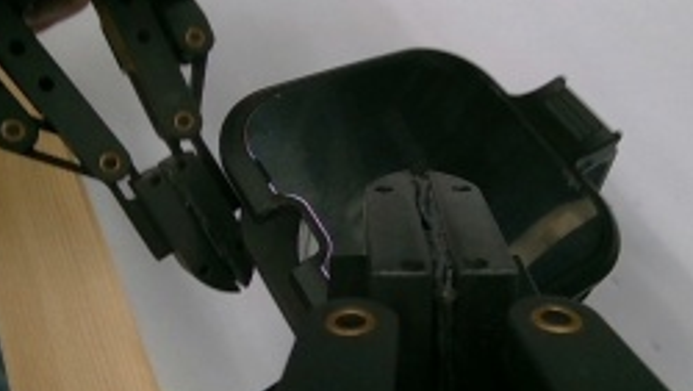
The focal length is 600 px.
(1) Would the surface at 572,140 be more than 25 centimetres from the camera in this shot? (yes/no)
Solution: no
(2) At what distance from the camera does the lid @ 364,79 appear? I need it in centimetres. Number only.
Solution: 15.8
(3) If you stretched a string from the lid @ 364,79 straight to the surface at 500,137, how long would it be? I need it in centimetres. Number only.
Solution: 3.8
(4) Between the surface at 170,128 and the surface at 303,62, which is nearer the lens?
Solution: surface at 170,128
(5) Of the surface at 73,148 and the surface at 67,275, which lies nearer to the camera?
Solution: surface at 73,148
(6) Need depth of the surface at 54,81 from the camera. I need it in centimetres. Number only.
Solution: 14.6
(7) Next, the distance between the surface at 73,148 and the surface at 54,81. I need it in centimetres. Number only.
Solution: 1.7
